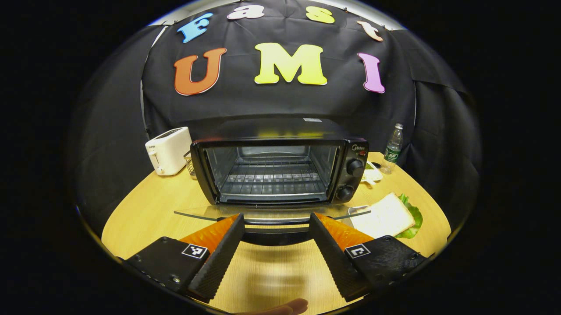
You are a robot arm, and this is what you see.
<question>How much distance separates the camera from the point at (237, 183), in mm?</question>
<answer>336 millimeters</answer>
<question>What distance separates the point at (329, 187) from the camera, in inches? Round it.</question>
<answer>11 inches</answer>
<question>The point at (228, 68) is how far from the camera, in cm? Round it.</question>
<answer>48 centimeters</answer>
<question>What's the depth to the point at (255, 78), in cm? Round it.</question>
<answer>51 centimeters</answer>
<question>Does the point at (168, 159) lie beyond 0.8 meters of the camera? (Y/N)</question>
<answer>N</answer>
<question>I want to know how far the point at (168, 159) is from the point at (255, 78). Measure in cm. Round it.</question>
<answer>51 centimeters</answer>
